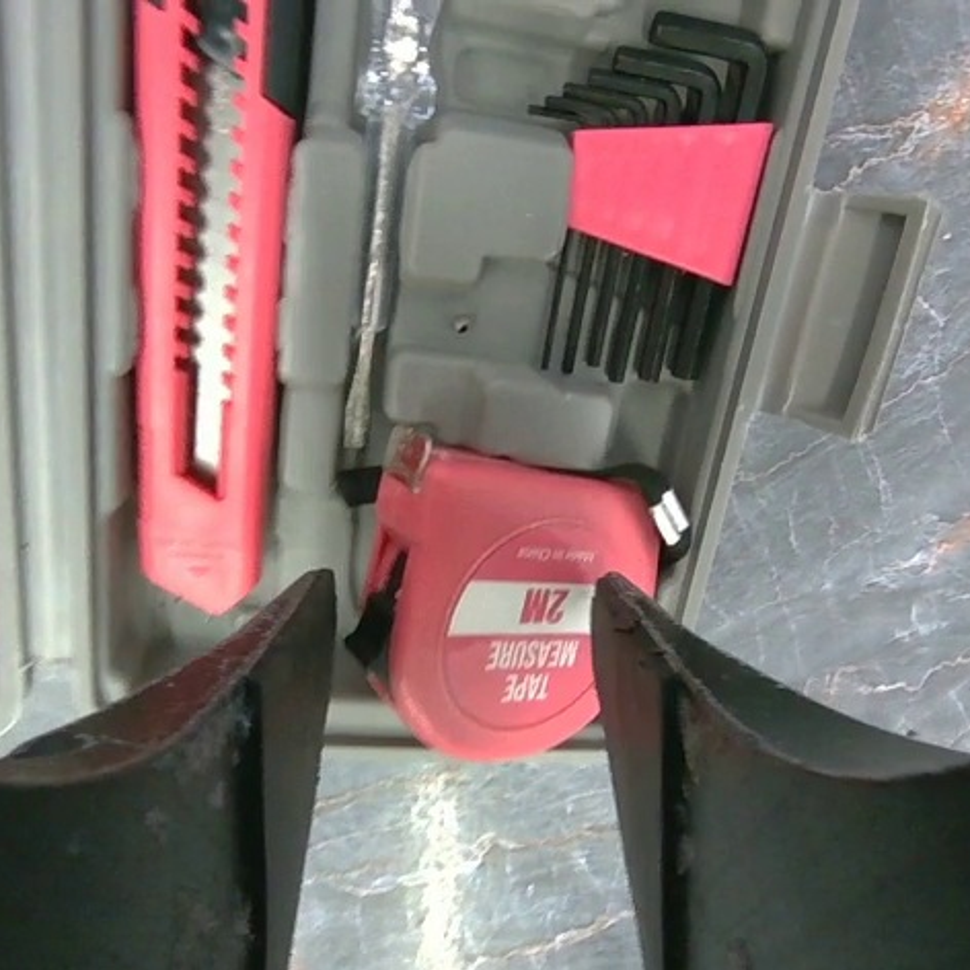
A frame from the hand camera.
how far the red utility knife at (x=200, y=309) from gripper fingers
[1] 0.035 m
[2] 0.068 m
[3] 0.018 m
2
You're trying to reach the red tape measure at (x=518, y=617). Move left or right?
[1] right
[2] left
1
